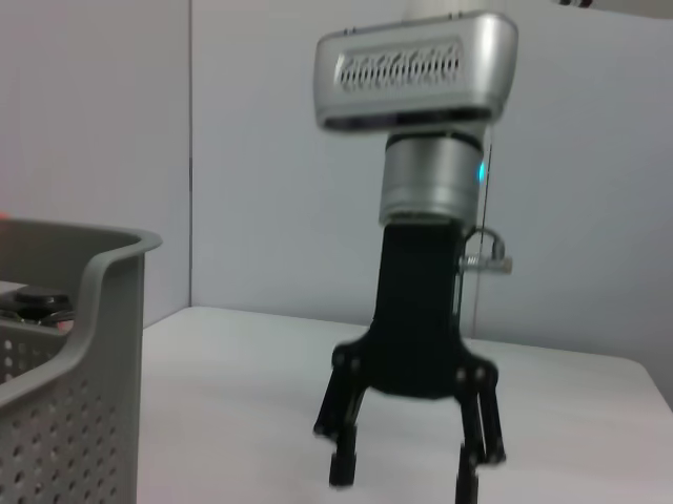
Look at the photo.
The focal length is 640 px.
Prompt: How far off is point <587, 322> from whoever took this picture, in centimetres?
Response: 78.6 cm

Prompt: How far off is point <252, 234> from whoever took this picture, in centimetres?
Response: 85.1 cm

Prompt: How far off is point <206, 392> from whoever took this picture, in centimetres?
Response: 59.7 cm

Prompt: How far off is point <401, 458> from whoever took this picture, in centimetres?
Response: 49.2 cm

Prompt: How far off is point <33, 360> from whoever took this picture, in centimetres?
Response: 37.2 cm

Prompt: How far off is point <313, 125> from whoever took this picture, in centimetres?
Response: 80.6 cm

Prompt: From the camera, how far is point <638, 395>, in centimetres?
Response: 64.5 cm

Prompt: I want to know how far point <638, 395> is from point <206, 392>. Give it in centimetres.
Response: 42.5 cm

